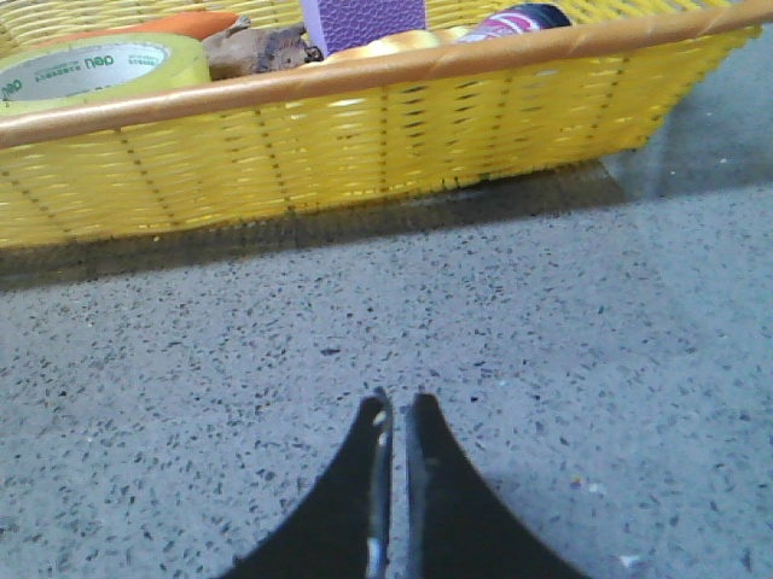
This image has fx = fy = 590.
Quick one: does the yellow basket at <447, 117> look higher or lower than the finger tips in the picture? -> Higher
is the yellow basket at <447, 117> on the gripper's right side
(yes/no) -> Yes
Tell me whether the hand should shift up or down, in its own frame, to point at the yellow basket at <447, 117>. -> up
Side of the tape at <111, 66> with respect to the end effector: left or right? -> left
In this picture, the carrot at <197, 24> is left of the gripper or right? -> left
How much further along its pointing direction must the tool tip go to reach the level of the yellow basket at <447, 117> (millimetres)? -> 117
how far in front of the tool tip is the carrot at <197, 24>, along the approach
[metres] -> 0.324
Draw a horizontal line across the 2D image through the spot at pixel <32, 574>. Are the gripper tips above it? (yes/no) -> Yes
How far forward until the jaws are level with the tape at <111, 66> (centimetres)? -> 23.3
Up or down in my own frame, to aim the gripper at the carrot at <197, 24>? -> up
